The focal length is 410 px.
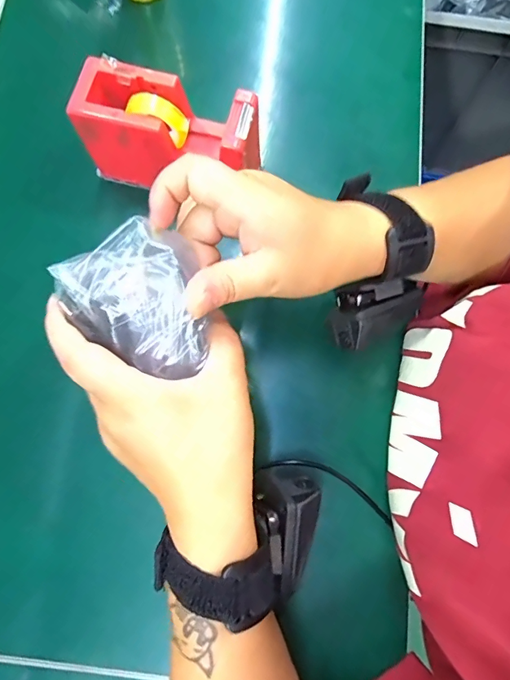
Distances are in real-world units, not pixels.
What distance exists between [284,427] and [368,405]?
67 mm

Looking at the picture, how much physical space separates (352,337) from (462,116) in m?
0.575

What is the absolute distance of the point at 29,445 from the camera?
1.278 ft

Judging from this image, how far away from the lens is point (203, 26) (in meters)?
0.903

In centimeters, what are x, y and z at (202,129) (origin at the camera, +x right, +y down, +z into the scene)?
(-4.1, -16.6, 32.7)

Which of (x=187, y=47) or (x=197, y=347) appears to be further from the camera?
(x=187, y=47)

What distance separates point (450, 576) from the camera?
7.96 inches

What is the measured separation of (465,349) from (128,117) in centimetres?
26.3

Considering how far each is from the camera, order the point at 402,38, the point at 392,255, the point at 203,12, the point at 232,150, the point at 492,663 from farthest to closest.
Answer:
the point at 203,12 > the point at 402,38 > the point at 232,150 > the point at 392,255 > the point at 492,663

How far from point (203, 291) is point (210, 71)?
0.991 meters

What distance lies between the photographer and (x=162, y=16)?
0.890m

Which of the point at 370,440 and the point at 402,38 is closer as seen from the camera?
the point at 370,440

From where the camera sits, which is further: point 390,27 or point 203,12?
point 203,12

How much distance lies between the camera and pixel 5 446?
0.380 metres

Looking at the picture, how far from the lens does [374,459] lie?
1.011ft

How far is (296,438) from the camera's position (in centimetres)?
31.7

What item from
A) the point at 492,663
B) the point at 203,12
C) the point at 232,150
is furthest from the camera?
the point at 203,12

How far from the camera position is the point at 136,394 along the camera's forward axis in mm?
197

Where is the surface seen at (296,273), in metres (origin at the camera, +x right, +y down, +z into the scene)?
(0.022, -0.034, 0.215)

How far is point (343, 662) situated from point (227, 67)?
110.2cm

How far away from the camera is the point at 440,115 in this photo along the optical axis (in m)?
0.643

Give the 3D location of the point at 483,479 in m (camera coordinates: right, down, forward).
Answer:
(0.116, 0.071, 0.210)

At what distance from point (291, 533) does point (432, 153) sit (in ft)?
2.342
